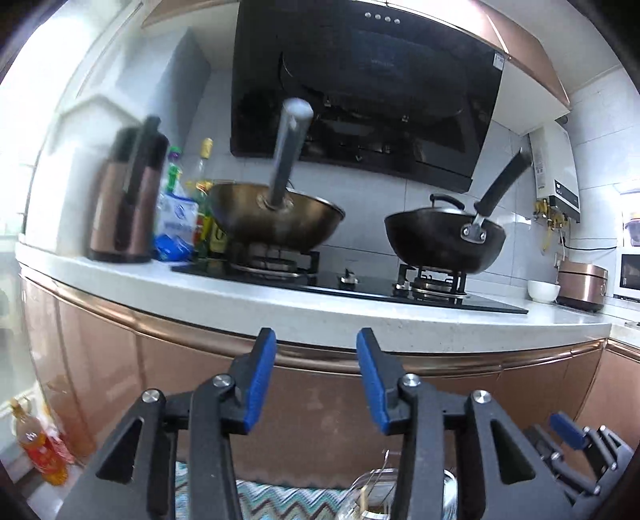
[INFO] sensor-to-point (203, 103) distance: 79.2 centimetres.
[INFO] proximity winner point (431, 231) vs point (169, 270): Point (169, 270).
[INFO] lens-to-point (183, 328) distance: 27.3 centimetres.
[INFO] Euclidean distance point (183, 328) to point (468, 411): 30.6 centimetres.
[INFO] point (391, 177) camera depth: 83.4 centimetres.
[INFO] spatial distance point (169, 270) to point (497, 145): 133.8 centimetres.
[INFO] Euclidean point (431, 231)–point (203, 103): 101.4 centimetres.
